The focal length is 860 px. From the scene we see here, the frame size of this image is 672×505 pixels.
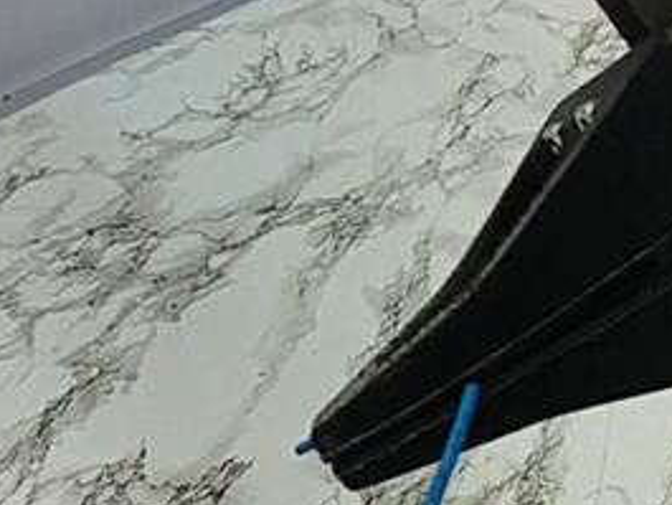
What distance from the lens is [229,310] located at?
19.77 inches

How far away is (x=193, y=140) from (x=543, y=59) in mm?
300

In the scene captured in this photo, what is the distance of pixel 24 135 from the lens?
57.8 centimetres

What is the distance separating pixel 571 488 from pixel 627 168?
0.384 meters

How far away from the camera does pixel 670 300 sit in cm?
10.4

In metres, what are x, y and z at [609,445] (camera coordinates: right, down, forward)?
(0.153, 0.111, 0.462)

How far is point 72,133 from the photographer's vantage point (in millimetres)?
584

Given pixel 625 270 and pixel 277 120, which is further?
pixel 277 120

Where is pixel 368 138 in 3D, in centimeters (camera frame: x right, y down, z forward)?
(2.3, -8.1, 60.5)

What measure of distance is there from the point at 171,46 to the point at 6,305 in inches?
10.37

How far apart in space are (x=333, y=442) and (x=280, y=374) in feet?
1.124

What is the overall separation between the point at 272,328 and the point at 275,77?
228 millimetres

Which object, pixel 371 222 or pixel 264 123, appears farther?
pixel 264 123

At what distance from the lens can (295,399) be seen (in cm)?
46.8

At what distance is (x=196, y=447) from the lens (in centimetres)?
44.4

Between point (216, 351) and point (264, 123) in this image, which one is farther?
point (264, 123)

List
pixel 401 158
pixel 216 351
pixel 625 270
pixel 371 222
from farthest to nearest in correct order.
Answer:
pixel 401 158
pixel 371 222
pixel 216 351
pixel 625 270

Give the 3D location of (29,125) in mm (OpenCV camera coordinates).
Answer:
(-221, -87, 584)

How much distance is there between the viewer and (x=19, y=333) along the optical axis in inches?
18.80

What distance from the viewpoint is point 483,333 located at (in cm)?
11.1

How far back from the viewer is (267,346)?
489mm

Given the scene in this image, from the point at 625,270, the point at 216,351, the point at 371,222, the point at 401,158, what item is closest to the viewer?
the point at 625,270

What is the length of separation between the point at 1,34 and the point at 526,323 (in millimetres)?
566
